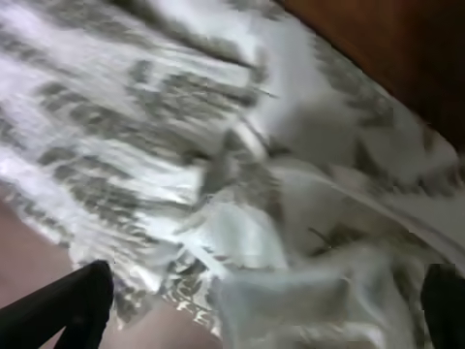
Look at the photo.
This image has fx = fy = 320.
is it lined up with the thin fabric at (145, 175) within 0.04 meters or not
nope
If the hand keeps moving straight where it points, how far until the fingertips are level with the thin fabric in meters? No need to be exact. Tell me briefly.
About 0.09 meters.
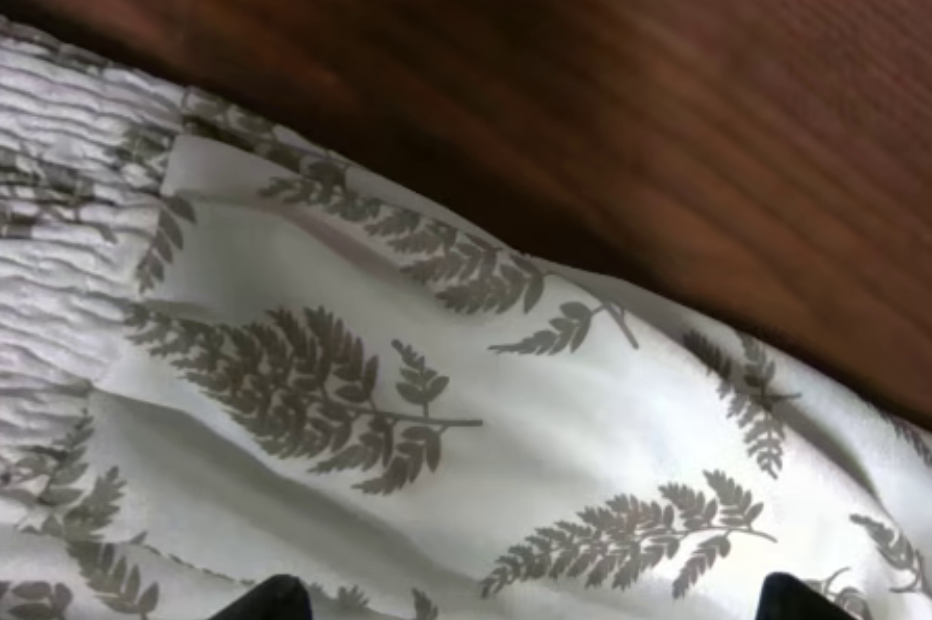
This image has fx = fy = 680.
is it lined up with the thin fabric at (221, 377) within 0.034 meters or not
nope
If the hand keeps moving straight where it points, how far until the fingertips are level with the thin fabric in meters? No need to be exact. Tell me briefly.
About 0.09 meters.
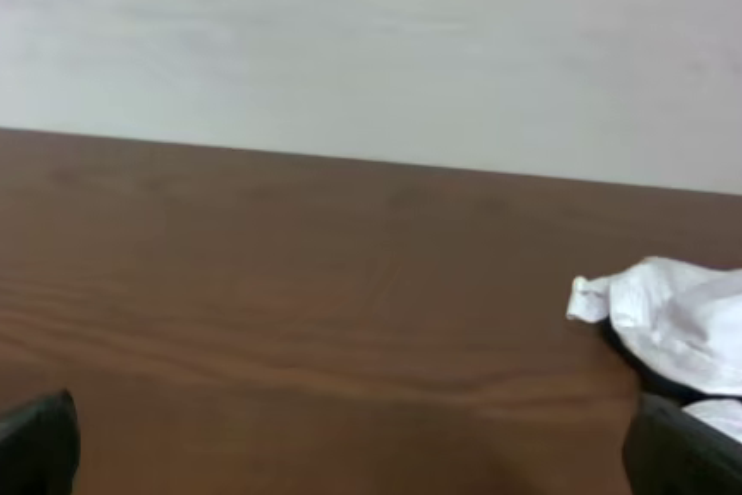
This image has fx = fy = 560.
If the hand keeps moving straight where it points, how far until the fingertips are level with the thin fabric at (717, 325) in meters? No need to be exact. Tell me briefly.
About 0.18 meters.
